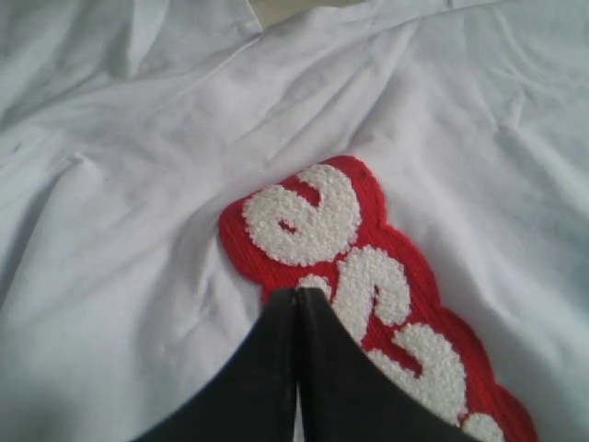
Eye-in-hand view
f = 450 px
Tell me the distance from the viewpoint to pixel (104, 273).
170 mm
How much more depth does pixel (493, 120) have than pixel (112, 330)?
55 mm
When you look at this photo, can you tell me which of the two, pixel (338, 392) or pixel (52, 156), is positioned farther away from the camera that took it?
pixel (52, 156)
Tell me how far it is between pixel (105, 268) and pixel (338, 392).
126 mm
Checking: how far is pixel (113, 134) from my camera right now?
195 mm
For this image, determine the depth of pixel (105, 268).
170 mm
